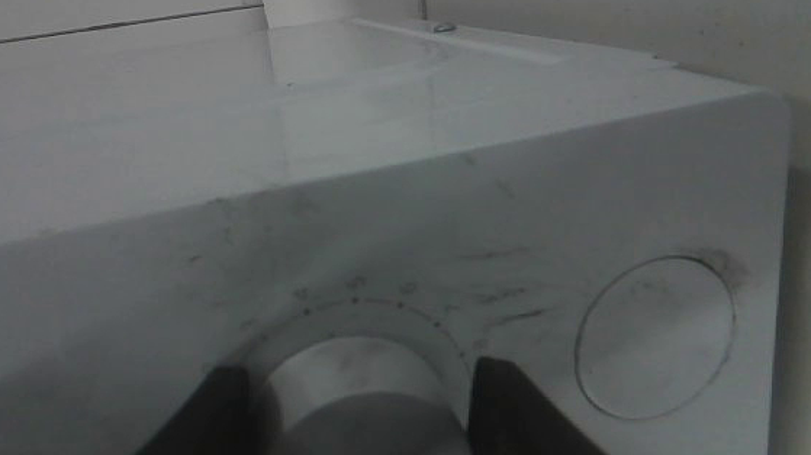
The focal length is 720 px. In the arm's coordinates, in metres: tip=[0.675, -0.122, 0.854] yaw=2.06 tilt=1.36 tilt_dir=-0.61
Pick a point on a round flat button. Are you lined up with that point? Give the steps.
Round flat button: pixel (653, 336)
Spot straight below the gripper: (356, 417)
Offset right in the image ~ -0.007 m, after correcting for the viewing angle (in raw pixels, the point is right of the landing spot)
Offset up in the image ~ -0.010 m, after correcting for the viewing angle (in raw pixels, the point is above the landing spot)
Image right, in the arm's axes = (cos(yaw), sin(yaw)) = (cos(2.06), sin(2.06)) = (-0.470, 0.883)
Image up, in the arm's axes = (-sin(yaw), cos(yaw)) = (-0.883, -0.470)
Move = offset right * image right + offset up * image up = -0.007 * (-0.470, 0.883) + (-0.010) * (-0.883, -0.470) = (0.012, -0.001) m
Target = tip + move = (0.675, -0.122) + (0.012, -0.001) = (0.687, -0.123) m
Length of the move = sqrt(0.012**2 + (-0.001)**2) = 0.012 m
Lined up (within 0.02 m)? 0.012 < 0.02, so yes
